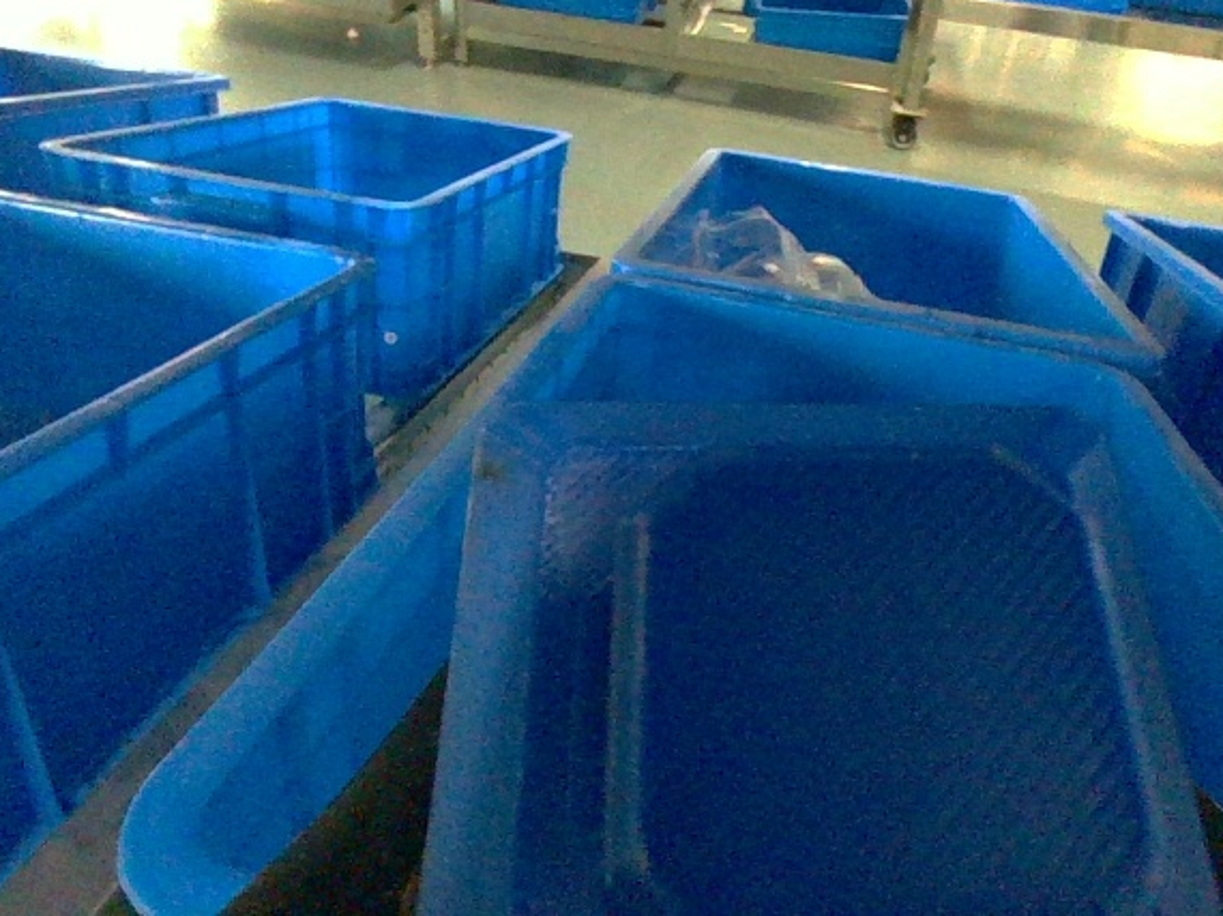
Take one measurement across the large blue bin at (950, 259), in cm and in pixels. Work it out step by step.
Actual size ≈ 34.7 cm
Edges: (667, 202), (1110, 292)
Size in the image = √((1110 - 667)² + (292 - 202)²) = 452 px
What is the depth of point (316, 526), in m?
0.501
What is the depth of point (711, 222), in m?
0.806
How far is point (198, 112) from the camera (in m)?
1.007
